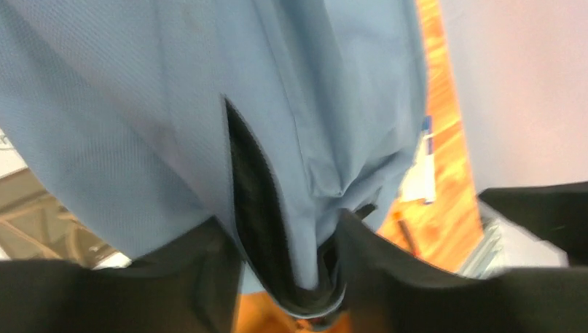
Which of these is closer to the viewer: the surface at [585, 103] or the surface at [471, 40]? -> the surface at [585, 103]
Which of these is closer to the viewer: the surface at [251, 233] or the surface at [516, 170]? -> the surface at [251, 233]
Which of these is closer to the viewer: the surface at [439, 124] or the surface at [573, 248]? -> the surface at [573, 248]
